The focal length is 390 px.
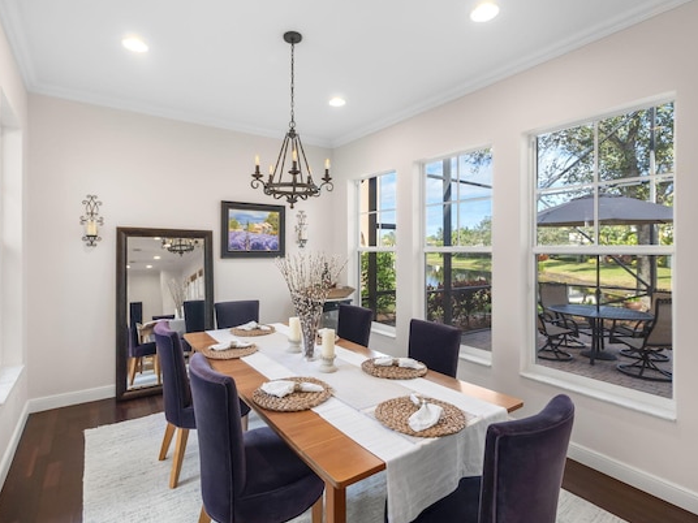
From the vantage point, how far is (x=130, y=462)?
8.75ft

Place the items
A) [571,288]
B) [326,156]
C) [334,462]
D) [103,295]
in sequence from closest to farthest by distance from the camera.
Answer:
[334,462] → [571,288] → [103,295] → [326,156]

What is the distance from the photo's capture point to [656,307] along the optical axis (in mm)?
2563

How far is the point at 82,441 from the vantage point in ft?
9.62

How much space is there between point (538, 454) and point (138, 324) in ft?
12.0

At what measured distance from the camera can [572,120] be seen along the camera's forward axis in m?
2.69

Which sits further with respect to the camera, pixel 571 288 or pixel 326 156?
pixel 326 156

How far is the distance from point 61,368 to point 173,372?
1951 millimetres

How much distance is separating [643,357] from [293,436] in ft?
8.03

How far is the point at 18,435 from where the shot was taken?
2.95m

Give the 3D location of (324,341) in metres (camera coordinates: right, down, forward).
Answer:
(-0.14, 0.45, 2.27)

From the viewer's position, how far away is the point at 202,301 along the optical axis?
4123 mm

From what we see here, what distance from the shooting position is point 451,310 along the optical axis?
3.96 metres

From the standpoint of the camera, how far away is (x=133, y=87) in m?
3.38

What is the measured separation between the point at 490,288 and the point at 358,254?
189 cm

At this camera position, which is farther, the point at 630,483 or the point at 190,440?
the point at 190,440

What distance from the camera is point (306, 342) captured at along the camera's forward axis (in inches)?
97.6

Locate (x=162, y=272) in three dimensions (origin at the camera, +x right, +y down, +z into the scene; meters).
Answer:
(-1.88, 0.11, 3.91)

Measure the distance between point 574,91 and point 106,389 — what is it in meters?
4.64

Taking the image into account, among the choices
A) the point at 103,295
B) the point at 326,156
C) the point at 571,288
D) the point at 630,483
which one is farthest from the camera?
the point at 326,156

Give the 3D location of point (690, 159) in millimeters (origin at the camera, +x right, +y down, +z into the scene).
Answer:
(1880, -567, 2182)

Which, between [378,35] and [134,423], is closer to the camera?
[378,35]

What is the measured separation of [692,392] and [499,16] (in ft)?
7.95
